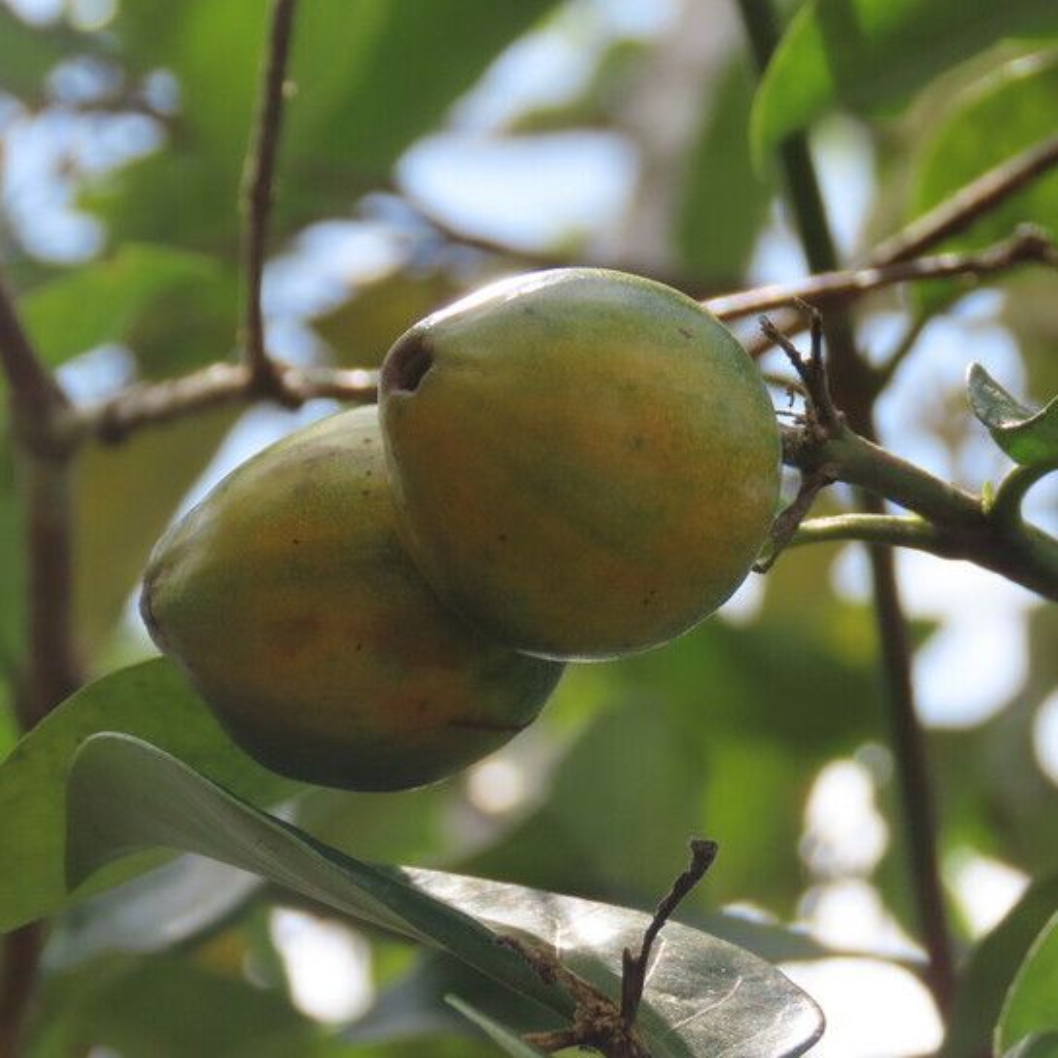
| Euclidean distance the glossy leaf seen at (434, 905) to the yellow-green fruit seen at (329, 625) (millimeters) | 31 |
